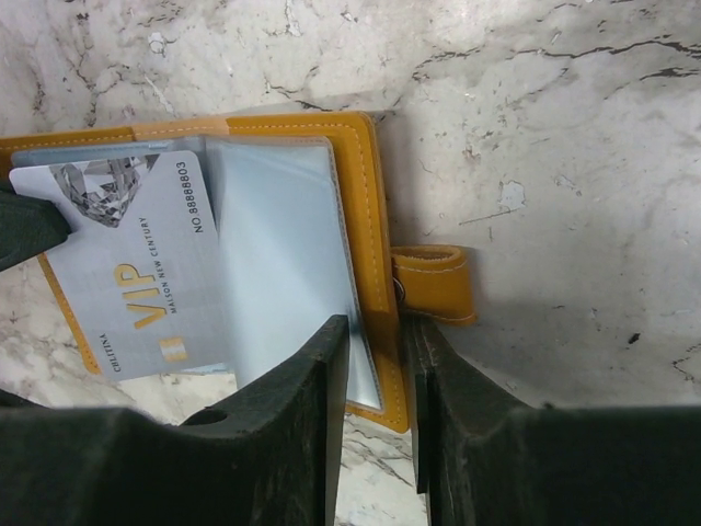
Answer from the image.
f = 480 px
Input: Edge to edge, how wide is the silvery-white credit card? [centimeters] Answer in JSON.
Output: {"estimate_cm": 5.3}
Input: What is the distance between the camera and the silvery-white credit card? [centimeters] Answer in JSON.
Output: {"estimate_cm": 15.9}
